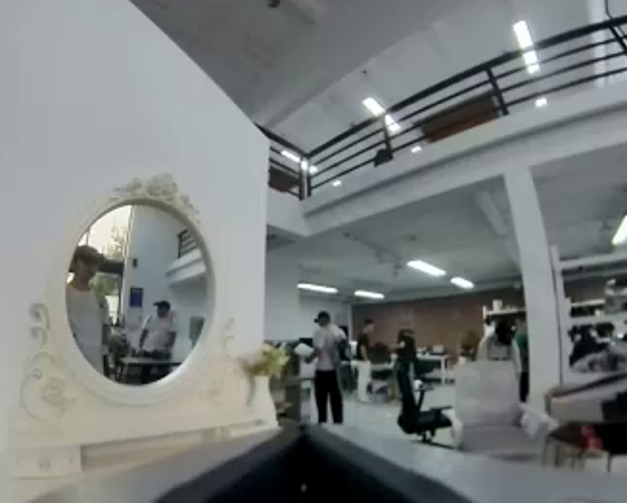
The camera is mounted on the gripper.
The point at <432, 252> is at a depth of 4.644 m.
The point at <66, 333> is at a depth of 0.580 m.
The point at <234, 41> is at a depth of 3.795 m.
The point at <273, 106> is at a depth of 4.307 m.
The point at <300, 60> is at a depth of 4.026 m.
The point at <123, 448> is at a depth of 0.603 m.
